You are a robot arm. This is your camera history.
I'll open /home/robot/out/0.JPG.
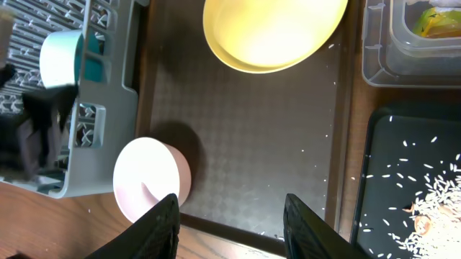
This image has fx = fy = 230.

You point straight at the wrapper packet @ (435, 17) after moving 19 cm right and 8 cm up.
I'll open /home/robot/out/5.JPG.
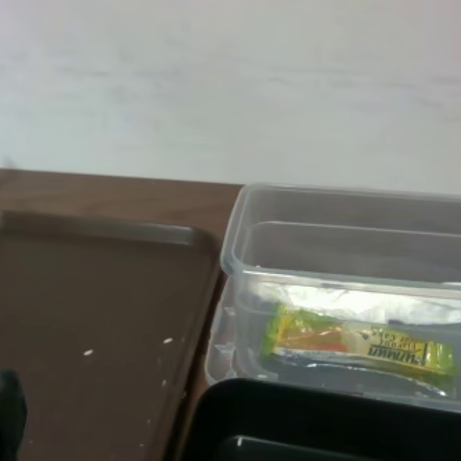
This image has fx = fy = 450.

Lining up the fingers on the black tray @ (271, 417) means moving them 2 cm right and 13 cm down.
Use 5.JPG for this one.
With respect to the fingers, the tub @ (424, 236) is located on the right.
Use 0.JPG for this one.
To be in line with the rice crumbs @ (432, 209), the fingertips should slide 19 cm right.
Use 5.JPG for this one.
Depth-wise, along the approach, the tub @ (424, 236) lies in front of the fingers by 27 cm.
